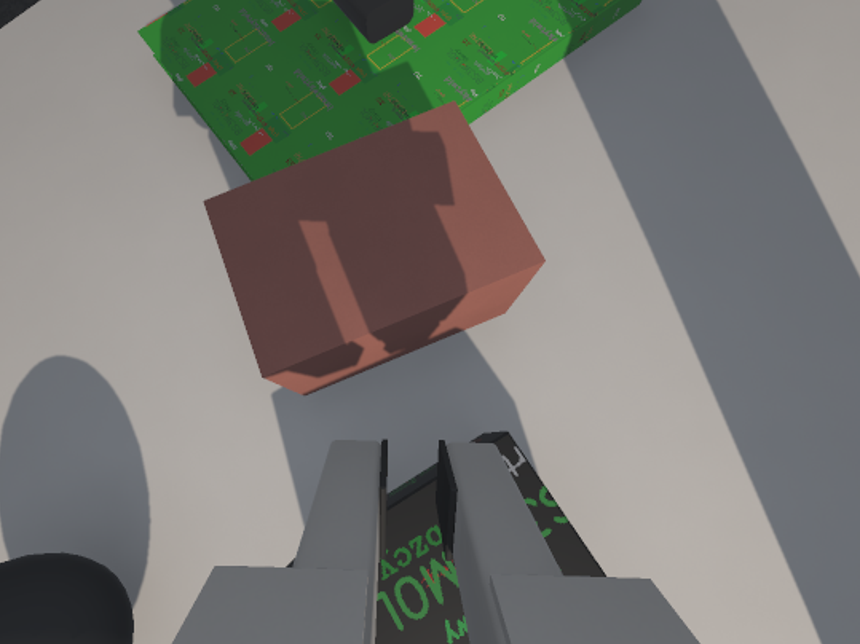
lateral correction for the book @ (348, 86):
Left
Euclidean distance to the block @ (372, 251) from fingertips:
0.066 meters
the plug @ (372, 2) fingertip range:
0.198 meters
